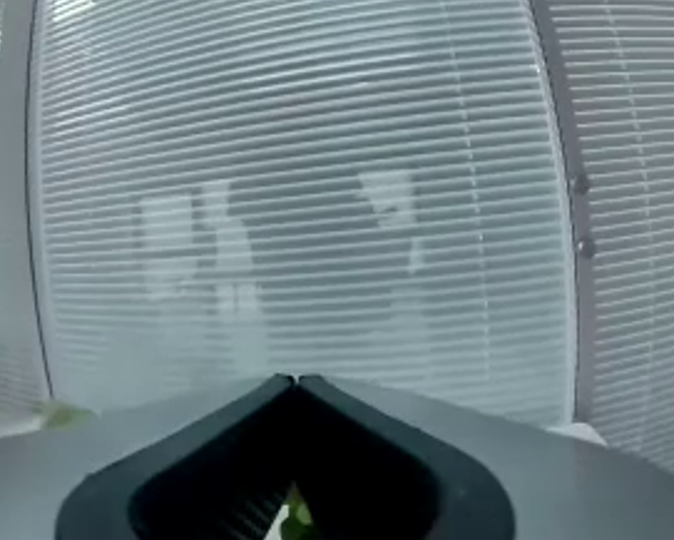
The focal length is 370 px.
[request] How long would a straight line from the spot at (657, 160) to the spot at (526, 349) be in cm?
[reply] 40.4 cm
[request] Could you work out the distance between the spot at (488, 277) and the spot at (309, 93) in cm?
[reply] 42.6 cm
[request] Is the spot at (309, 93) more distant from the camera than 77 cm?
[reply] no
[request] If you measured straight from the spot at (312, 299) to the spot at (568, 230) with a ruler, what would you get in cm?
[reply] 44.3 cm
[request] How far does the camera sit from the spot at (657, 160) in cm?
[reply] 53.8 cm
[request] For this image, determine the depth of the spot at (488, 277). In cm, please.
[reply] 60.6 cm
